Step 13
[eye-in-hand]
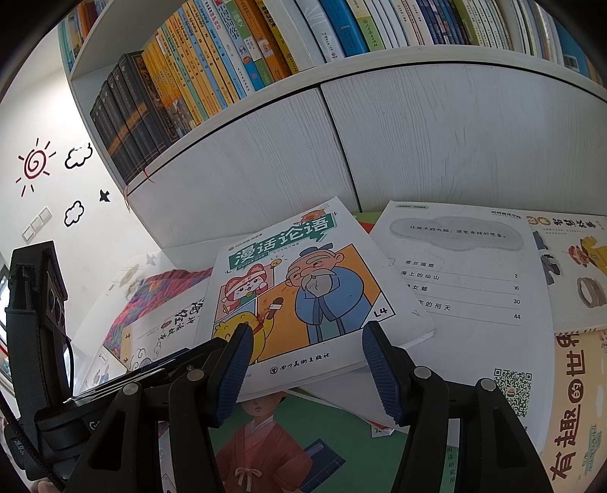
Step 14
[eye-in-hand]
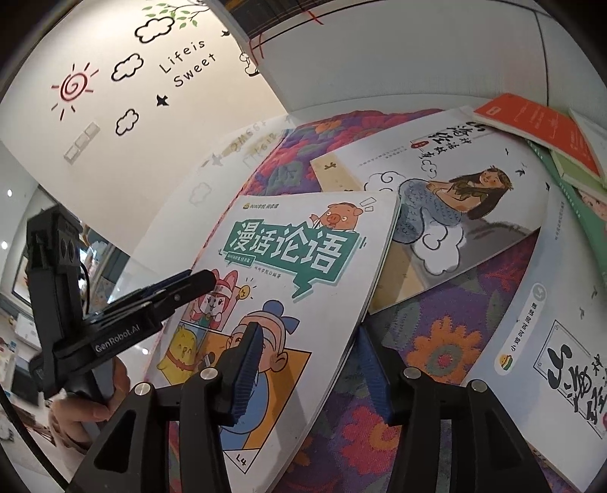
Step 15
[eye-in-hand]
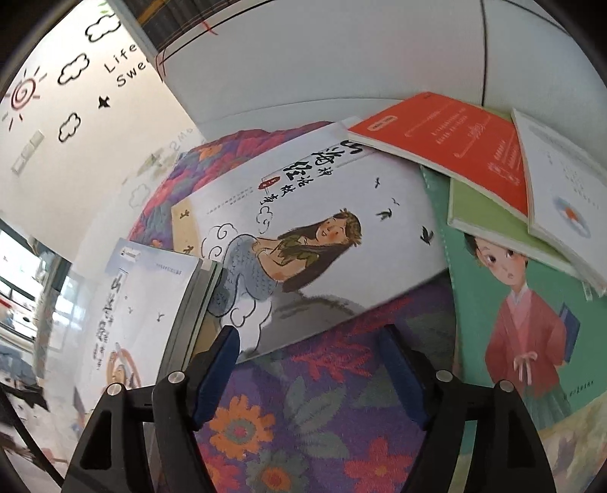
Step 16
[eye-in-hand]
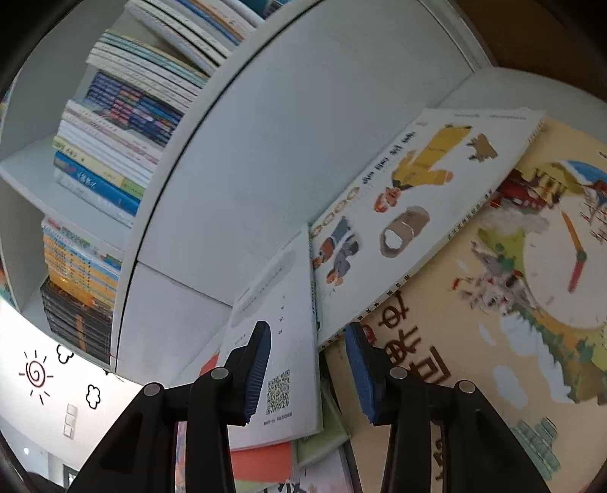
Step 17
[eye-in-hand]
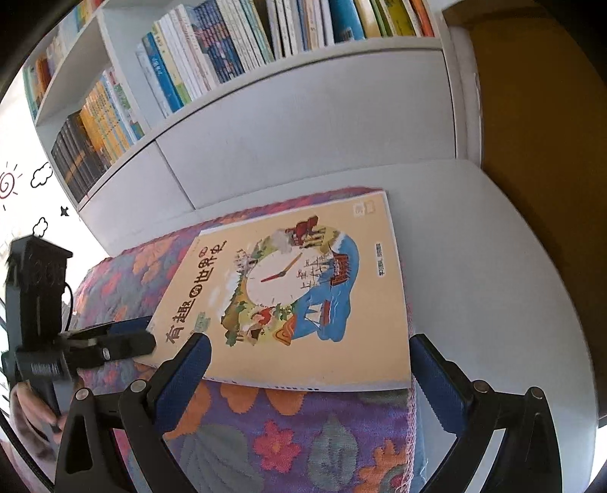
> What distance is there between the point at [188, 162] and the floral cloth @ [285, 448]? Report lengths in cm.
42.5
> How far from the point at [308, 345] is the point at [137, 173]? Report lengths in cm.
48.7
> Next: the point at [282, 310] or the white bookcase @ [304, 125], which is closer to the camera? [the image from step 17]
point at [282, 310]
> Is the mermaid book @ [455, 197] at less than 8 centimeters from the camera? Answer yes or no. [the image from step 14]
no
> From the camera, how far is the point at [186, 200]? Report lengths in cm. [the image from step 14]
41.5
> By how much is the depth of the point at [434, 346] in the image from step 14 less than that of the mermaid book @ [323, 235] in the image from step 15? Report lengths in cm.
3.1
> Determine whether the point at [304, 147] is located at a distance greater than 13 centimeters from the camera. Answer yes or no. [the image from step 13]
yes
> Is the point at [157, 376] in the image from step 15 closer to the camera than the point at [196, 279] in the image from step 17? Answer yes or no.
yes
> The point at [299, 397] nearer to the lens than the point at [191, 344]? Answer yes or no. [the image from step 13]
yes
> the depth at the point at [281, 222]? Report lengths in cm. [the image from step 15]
15.1
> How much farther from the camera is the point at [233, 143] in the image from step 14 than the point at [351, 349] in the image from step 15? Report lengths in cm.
36.3
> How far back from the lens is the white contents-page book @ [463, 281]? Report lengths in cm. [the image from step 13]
13.3
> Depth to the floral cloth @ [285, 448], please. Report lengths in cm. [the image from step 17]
9.5
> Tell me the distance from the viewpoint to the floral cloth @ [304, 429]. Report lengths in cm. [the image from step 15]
9.6
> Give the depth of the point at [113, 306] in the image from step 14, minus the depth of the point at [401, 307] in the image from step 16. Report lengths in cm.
3.6
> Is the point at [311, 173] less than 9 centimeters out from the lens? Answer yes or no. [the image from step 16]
no
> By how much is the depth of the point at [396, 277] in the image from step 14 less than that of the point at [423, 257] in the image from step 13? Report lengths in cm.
3.3
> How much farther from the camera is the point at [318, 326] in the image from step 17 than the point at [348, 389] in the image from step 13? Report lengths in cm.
2.5
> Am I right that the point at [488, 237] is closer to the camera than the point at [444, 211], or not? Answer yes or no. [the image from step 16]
yes
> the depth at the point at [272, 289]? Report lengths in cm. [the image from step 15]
13.4
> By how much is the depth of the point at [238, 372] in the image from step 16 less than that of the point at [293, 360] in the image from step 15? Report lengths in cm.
3.7
